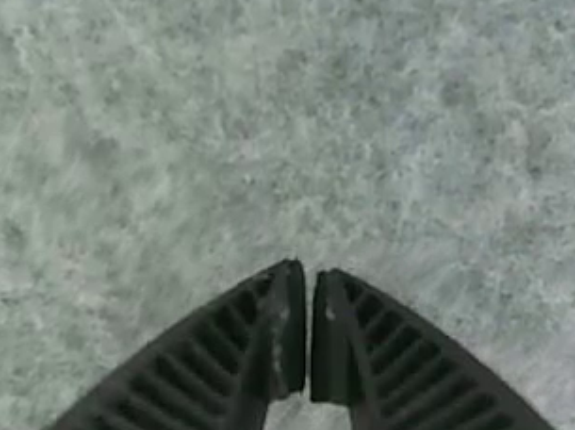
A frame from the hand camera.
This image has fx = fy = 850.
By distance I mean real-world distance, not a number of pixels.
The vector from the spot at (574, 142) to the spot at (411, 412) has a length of 0.06 metres.
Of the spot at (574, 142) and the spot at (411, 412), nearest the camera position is the spot at (411, 412).
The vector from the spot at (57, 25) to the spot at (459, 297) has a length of 0.07 metres.
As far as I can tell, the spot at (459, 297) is 0.13 metres from the camera.
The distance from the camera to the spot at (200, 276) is 0.13 metres.
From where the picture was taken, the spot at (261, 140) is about 0.13 metres away.
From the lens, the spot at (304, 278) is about 0.13 metres away.
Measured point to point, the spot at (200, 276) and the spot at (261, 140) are 0.02 metres apart.
